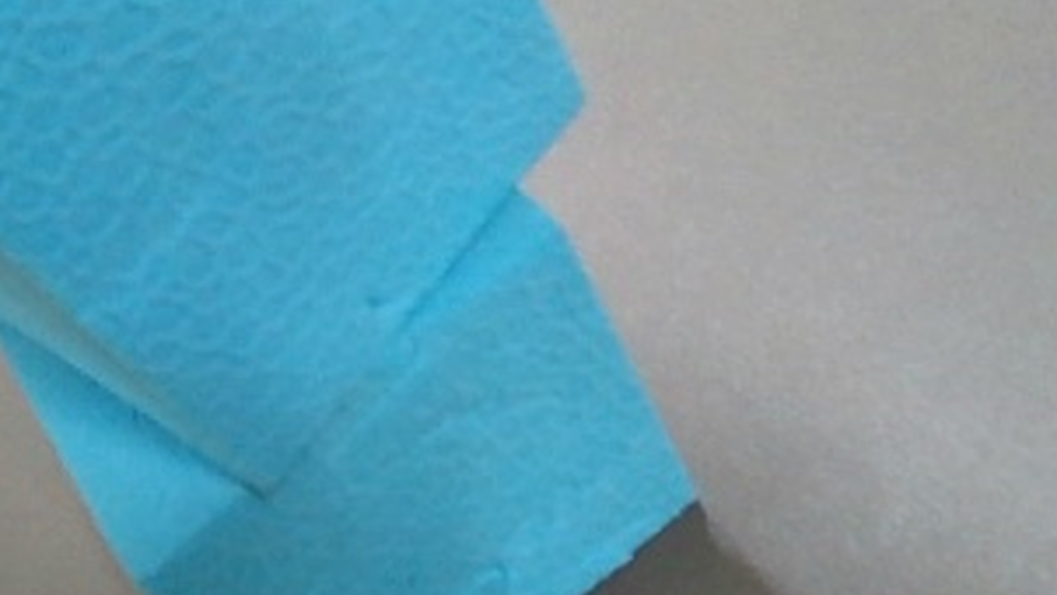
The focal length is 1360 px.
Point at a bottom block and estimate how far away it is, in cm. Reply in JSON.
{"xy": [428, 516], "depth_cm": 16.1}
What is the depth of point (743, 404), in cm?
19.3
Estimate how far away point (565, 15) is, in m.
0.261
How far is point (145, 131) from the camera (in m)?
0.115
